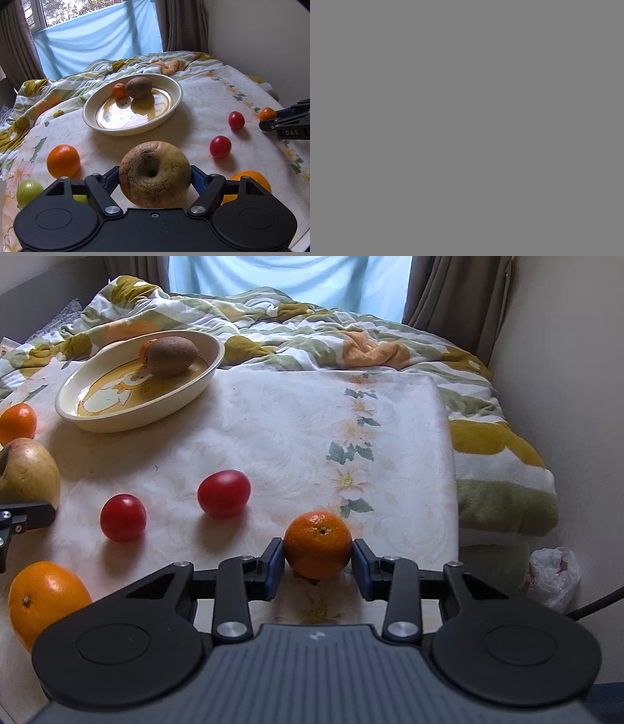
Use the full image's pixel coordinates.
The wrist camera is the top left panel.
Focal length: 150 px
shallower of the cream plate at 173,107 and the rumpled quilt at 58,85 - the cream plate
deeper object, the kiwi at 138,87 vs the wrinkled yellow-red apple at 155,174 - the kiwi
